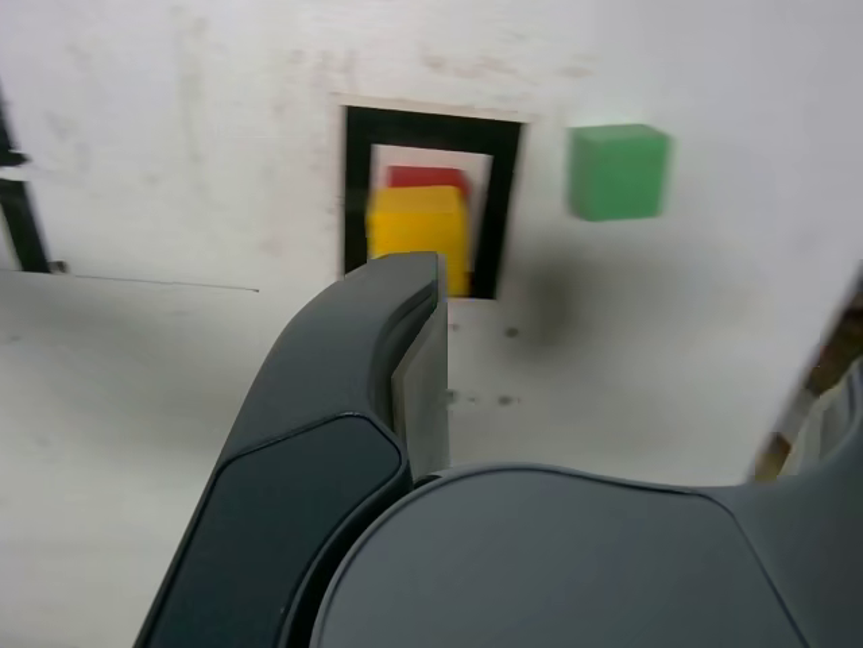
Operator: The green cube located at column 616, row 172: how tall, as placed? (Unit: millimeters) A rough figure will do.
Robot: 37
